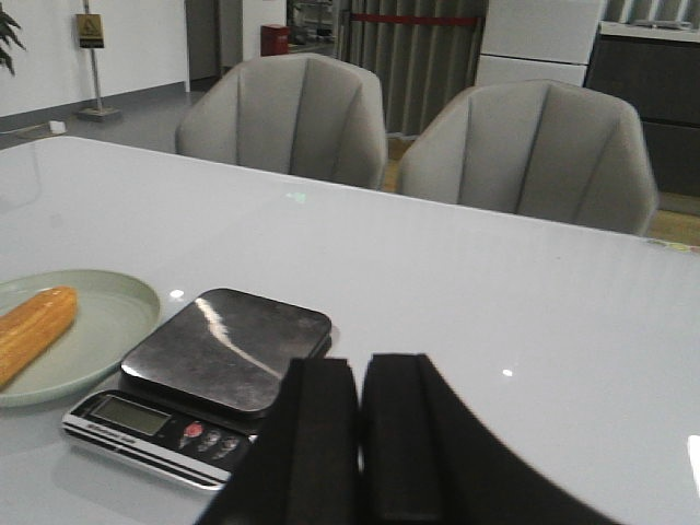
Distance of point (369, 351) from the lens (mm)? approx. 523 millimetres
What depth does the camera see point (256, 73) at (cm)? approx. 127.2 centimetres
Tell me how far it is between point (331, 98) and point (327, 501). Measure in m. approx. 1.218 metres
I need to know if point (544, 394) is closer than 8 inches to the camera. no
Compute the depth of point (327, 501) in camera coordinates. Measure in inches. approx. 2.9 inches
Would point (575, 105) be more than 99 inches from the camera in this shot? no
